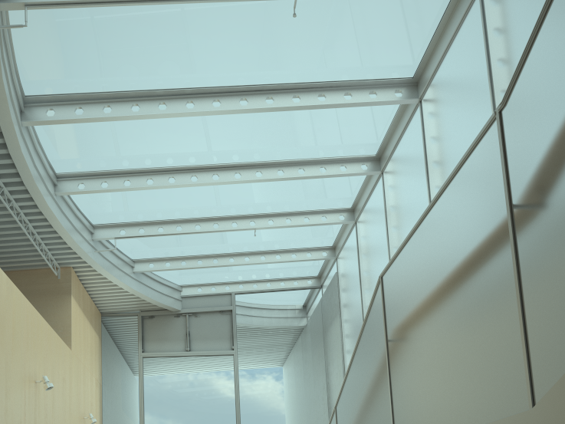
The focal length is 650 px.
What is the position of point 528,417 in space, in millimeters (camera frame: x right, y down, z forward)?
(751, 604, 1900)

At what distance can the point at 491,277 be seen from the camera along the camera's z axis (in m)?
2.29

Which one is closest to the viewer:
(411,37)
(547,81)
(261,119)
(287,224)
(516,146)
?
(547,81)

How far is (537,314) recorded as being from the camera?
1.95m

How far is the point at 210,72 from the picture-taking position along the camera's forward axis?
7.65 meters

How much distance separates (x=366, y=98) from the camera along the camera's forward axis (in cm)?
819

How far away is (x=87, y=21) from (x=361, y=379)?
4.44m

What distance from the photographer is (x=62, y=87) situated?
24.8 feet

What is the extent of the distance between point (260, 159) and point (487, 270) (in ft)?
24.0

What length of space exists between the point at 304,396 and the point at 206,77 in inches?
304

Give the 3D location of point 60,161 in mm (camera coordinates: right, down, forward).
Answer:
(-2854, -611, 8885)

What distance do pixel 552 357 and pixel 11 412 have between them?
6483mm

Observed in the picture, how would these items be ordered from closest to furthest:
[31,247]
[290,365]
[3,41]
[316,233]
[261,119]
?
[3,41] < [261,119] < [31,247] < [316,233] < [290,365]

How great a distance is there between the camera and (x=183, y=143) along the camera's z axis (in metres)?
8.89

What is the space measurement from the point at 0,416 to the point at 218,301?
774 centimetres

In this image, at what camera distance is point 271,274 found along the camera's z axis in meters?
14.0

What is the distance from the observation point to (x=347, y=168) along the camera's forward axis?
9.77 meters

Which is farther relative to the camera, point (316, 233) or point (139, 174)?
point (316, 233)

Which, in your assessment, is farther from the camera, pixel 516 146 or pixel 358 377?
pixel 358 377

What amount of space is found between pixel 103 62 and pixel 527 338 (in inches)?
242

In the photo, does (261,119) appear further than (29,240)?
No

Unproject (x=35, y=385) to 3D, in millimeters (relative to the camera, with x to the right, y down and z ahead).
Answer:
(-3124, 2111, 7948)

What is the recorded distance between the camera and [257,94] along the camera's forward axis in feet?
26.4
